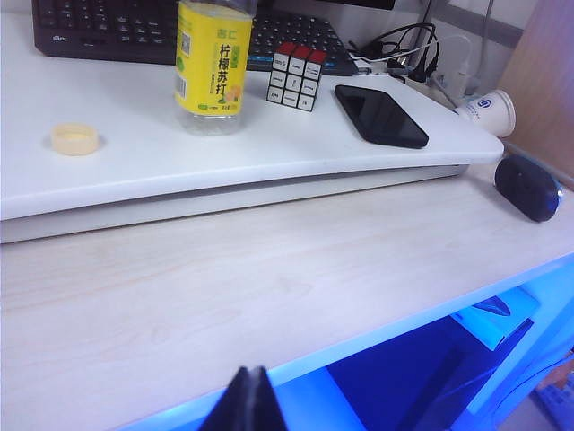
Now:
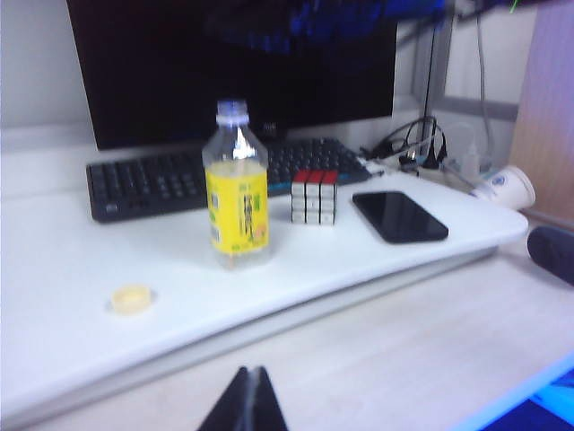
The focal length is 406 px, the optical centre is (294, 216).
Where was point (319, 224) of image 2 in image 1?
[296, 108]
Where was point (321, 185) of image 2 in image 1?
[307, 62]
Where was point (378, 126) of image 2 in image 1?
[372, 22]
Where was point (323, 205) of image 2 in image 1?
[304, 86]
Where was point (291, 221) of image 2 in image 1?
[267, 98]
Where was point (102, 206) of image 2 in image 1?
[48, 35]
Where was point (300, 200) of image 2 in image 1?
[281, 76]
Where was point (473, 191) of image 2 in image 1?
[455, 109]
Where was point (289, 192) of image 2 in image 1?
[268, 66]
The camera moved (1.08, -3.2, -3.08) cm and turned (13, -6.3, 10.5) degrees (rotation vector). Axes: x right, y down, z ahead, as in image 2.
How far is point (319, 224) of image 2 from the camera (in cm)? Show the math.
Match in image 1: (296, 108)
Lens distortion: small
Without the rotation = (296, 108) rotated by (-13, 6.3, -10.5) degrees = (329, 199)
Parallax in y = 199 − 224 = -25 px
Pixels from centre = 199 − 216 = -17 px
Depth = (focal length × move down − pixels from centre × move ahead) ÷ parallax = (406 × (-3.2) − (-17) × (-3.08)) ÷ (-25) = (-1299.2 − 52.36) ÷ (-25) = -1351.56 ÷ (-25) = 54.1 cm
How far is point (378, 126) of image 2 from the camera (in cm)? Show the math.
Match in image 1: (372, 22)
Lens distortion: small
Without the rotation = (372, 22) rotated by (-13, 6.3, -10.5) degrees = (384, 109)
Parallax in y = 109 − 126 = -17 px
Pixels from centre = 109 − 216 = -107 px
Depth = (focal length × move down − pixels from centre × move ahead) ÷ parallax = (406 × (-3.2) − (-107) × (-3.08)) ÷ (-17) = (-1299.2 − 329.56) ÷ (-17) = -1628.76 ÷ (-17) = 95.8 cm
